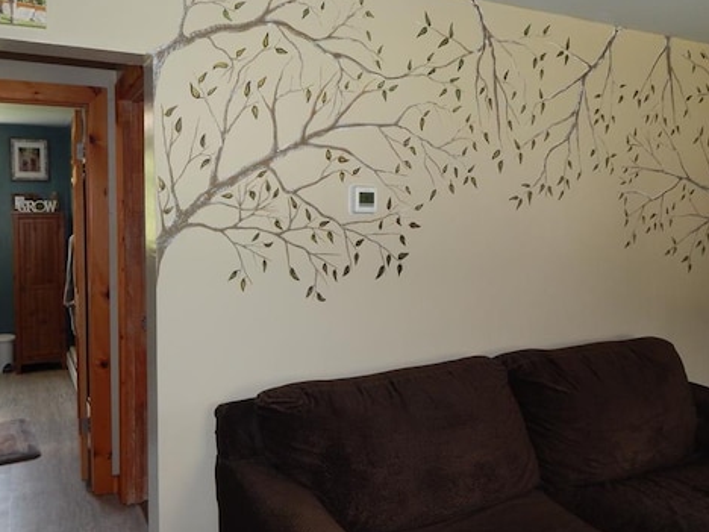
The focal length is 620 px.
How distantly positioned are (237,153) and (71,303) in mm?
2961

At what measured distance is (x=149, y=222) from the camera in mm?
2140

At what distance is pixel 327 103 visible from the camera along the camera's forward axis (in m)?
2.29

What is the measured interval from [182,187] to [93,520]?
2.01 meters

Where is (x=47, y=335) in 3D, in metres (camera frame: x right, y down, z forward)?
(-2.88, 0.65, 5.84)

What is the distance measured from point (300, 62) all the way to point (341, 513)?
153 cm

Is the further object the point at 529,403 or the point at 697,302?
the point at 697,302

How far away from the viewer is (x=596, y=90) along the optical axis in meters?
2.92

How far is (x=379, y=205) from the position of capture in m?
2.44

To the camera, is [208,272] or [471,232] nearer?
[208,272]

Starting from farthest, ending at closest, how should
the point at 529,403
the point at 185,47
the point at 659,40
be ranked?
the point at 659,40
the point at 529,403
the point at 185,47

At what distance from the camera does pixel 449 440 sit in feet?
6.97

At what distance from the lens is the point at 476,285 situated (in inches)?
106

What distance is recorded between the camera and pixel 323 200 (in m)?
2.32

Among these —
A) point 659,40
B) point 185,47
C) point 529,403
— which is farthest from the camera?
point 659,40

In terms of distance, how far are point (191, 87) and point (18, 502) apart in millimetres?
2549

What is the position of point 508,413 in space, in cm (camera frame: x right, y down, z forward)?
(56, 54, 231)

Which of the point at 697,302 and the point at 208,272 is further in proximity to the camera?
the point at 697,302

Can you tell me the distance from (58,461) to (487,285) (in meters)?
2.86

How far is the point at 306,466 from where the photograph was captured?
196cm

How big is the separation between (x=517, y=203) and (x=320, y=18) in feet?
3.86

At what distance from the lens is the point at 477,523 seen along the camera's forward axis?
2061mm

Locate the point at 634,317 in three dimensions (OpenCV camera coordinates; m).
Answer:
(1.41, 0.26, 3.17)
